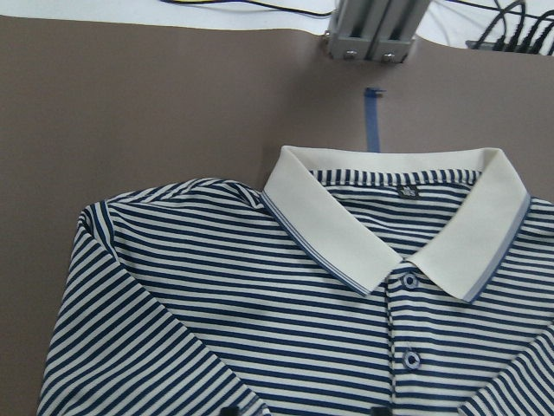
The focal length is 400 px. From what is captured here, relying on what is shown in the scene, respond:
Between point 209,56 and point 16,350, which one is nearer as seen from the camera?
point 16,350

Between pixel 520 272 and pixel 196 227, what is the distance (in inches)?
8.82

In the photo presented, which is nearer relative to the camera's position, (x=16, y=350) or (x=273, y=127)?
(x=16, y=350)

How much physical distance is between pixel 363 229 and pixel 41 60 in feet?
0.928

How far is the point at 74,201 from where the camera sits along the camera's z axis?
274mm

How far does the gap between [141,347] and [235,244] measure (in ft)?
0.274

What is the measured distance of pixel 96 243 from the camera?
0.247 meters

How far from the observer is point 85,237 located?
9.78 inches

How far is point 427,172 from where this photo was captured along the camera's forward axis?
295mm

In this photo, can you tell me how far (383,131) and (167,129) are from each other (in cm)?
16.8

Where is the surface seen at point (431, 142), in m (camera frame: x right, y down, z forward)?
(0.123, -0.054, 0.321)

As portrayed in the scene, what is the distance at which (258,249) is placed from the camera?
0.269 metres

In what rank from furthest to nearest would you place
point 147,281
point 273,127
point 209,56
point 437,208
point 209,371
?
point 209,56 > point 273,127 > point 437,208 > point 147,281 > point 209,371

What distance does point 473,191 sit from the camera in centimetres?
28.9

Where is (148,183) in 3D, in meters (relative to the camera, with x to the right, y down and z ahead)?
(-0.091, -0.019, 0.285)

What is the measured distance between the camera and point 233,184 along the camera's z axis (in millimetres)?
275

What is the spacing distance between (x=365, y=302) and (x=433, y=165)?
118 mm

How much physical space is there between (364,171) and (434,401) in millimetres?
153

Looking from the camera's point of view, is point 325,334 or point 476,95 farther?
point 476,95

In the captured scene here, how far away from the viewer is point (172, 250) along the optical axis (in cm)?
26.3

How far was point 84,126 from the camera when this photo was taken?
29.8cm

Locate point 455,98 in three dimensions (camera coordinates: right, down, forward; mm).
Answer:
(151, -95, 342)

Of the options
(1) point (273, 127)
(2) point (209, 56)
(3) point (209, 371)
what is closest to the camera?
(3) point (209, 371)
